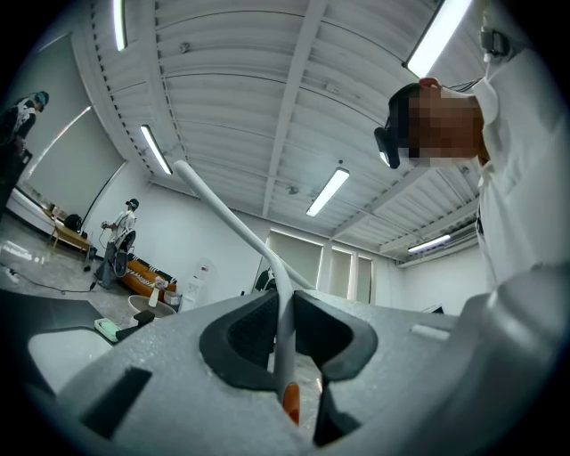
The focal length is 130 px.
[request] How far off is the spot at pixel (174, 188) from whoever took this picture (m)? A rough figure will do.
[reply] about 3.10 m
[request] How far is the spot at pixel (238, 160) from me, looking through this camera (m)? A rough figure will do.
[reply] about 2.19 m
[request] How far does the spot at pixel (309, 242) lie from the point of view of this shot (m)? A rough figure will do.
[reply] about 3.84 m
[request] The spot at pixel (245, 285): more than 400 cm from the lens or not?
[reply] no
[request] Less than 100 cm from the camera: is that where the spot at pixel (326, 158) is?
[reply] no
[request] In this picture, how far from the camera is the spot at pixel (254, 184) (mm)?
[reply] about 2700 mm
